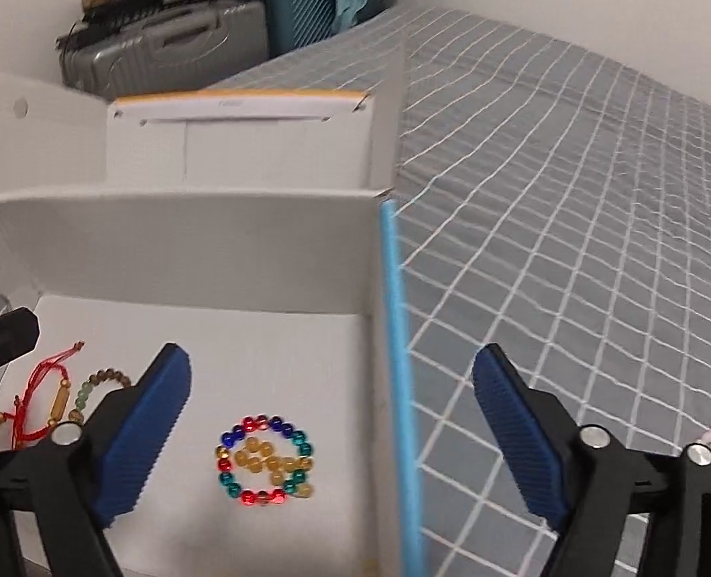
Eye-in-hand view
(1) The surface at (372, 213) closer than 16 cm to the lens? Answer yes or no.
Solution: No
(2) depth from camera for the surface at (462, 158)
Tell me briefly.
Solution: The depth is 53.7 cm.
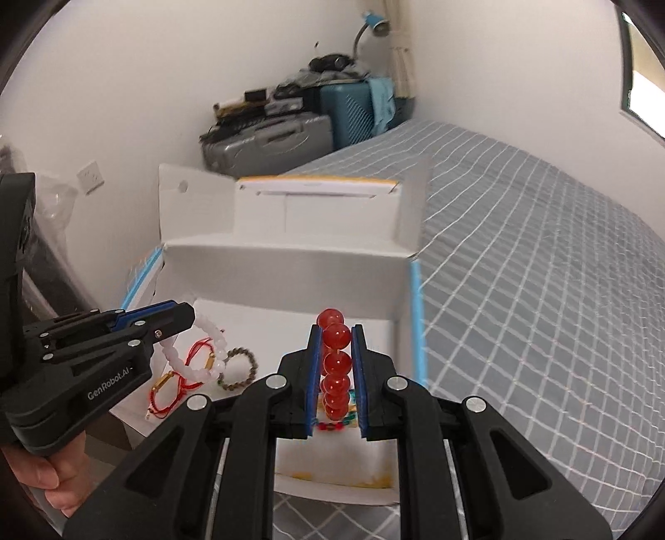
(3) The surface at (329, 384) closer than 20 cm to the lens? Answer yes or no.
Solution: Yes
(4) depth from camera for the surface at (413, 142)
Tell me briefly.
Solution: The depth is 89.2 cm.
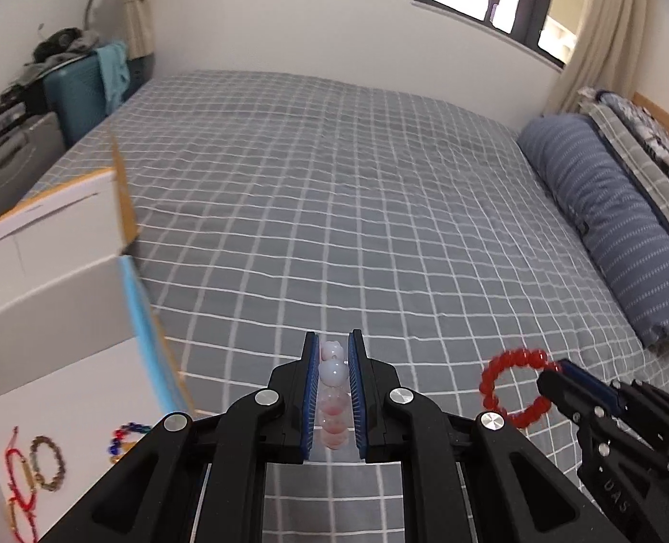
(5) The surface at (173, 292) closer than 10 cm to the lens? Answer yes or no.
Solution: No
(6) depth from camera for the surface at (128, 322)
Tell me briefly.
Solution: The depth is 25.0 cm.
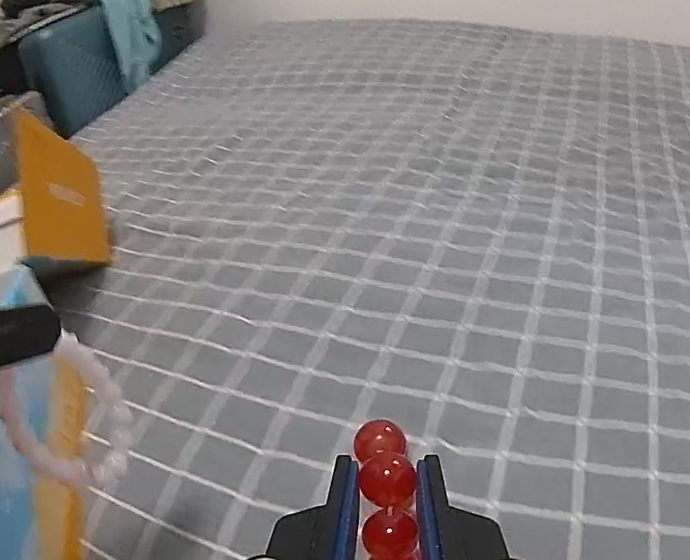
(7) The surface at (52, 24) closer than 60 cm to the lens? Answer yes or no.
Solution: No
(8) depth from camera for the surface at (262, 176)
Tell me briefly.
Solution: The depth is 66.1 cm.
